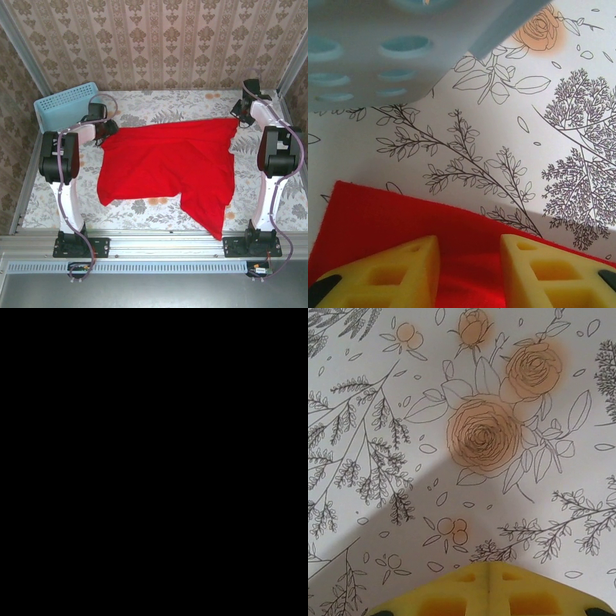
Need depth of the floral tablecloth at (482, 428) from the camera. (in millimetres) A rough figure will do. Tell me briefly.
Approximately 156 millimeters.
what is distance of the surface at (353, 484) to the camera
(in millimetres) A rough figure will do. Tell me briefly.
Maybe 178 millimeters.
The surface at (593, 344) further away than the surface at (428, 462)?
No
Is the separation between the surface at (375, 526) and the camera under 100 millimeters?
No
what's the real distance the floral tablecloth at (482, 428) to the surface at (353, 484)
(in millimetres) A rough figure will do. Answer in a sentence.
My estimate is 82 millimeters.
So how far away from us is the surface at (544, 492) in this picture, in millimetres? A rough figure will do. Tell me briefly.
Estimated at 147 millimeters.
